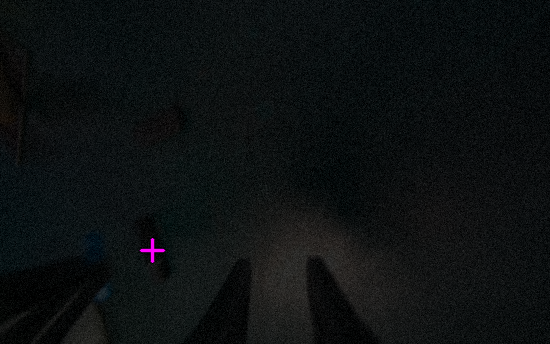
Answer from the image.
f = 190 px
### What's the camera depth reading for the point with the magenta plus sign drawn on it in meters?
0.17 metres, roughly.

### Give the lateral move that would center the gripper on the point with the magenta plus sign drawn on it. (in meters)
For the point with the magenta plus sign drawn on it: 0.11 metres to the left.

